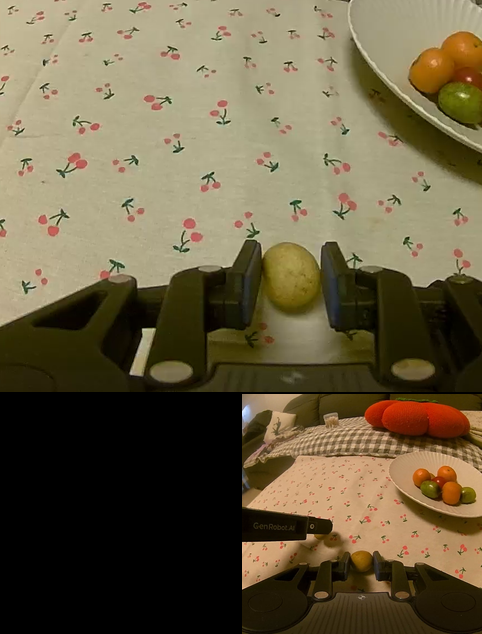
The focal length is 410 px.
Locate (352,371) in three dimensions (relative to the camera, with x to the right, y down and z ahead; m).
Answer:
(0.018, 0.030, 0.064)

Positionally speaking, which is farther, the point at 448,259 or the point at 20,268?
the point at 448,259

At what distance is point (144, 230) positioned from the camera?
0.199 m

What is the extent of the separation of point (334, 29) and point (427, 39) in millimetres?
86

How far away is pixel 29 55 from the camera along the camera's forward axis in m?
0.252

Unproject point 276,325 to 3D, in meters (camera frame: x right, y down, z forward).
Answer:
(0.015, 0.059, 0.179)

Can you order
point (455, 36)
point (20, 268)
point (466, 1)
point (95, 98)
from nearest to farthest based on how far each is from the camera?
point (20, 268)
point (95, 98)
point (455, 36)
point (466, 1)

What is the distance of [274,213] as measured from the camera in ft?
0.696

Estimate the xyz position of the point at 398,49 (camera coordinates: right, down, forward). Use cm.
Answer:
(12.1, -11.3, 28.9)

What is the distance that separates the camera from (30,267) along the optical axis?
0.586 feet

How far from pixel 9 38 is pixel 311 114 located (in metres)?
0.231

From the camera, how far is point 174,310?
0.290 feet

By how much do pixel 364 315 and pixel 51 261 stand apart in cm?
14.7

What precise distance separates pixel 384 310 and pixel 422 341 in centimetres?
1.6

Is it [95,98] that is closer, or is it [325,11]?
[95,98]

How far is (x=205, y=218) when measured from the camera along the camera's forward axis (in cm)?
20.6

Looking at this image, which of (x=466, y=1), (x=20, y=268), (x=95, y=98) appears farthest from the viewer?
(x=466, y=1)

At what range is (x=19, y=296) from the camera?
17.0cm

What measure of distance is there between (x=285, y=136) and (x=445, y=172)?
109 millimetres

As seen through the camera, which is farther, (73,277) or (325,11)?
(325,11)

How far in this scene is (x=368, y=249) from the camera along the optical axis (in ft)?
0.688

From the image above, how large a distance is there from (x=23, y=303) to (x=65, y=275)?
0.026 meters

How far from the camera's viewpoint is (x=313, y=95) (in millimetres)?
264
